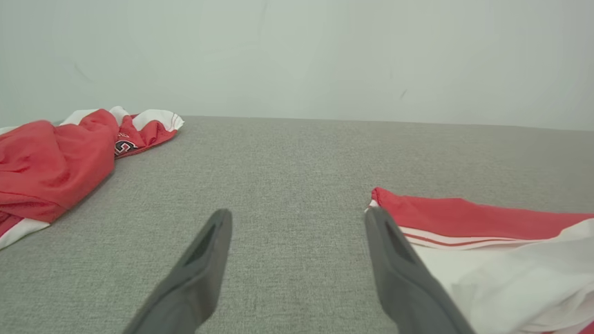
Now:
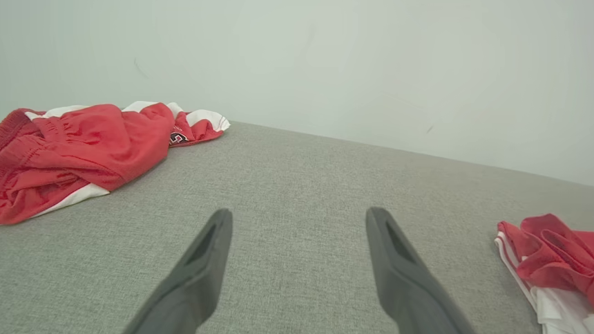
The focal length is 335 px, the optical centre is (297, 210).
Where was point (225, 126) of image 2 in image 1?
[178, 124]
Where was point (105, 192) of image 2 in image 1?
[44, 225]
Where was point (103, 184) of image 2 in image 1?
[39, 216]
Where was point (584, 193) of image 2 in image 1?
[569, 140]
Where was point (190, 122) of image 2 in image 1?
[138, 125]
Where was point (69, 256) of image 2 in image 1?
[7, 310]
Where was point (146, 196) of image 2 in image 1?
[92, 221]
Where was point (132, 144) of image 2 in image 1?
[68, 163]
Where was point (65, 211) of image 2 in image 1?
[1, 256]
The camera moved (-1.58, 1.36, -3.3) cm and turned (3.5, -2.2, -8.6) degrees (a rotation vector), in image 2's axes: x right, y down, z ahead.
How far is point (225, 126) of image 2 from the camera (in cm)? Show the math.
Match in image 1: (178, 124)
Lens distortion: small
Without the rotation = (178, 124) rotated by (-3.5, 2.2, 8.6) degrees = (206, 131)
Disparity in x = 206 − 225 = -19 px
Pixels from centre = 206 − 297 = -91 px
Depth = (focal length × move right − pixels from centre × move ahead) / disparity = (335 × (-1.58) − (-91) × (-3.3)) / (-19) = (-529.3 − 300.3) / (-19) = -829.6 / (-19) = 43.7 cm
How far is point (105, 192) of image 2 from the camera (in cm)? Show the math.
Match in image 1: (44, 225)
Lens distortion: too large to triangulate
Estimated depth ≈ 28.7 cm
